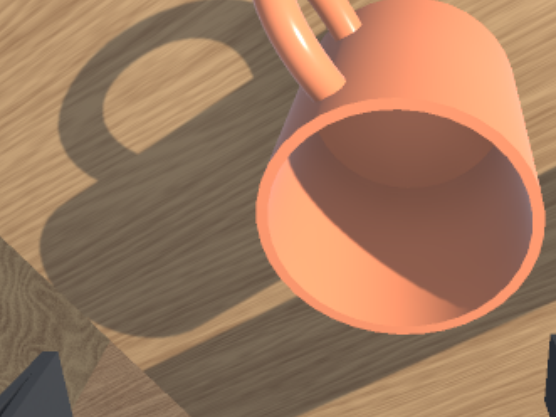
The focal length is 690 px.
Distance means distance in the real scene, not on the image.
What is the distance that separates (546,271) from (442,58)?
4.99 inches

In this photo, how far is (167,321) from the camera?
319 millimetres

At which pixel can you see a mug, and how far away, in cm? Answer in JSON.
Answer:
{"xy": [392, 177], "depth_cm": 25.0}

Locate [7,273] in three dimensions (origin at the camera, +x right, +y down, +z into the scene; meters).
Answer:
(-0.260, 0.061, 0.724)

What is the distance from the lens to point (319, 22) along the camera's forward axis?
0.226 metres

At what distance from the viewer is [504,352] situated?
0.293 m

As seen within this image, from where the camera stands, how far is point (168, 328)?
0.321 meters

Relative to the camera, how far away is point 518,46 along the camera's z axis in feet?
0.710

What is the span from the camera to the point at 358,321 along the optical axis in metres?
0.195

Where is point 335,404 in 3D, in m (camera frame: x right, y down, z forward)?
(0.027, 0.091, 0.330)

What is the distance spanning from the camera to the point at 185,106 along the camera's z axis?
0.835ft

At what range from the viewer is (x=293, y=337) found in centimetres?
31.0

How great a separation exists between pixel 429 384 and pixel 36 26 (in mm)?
216
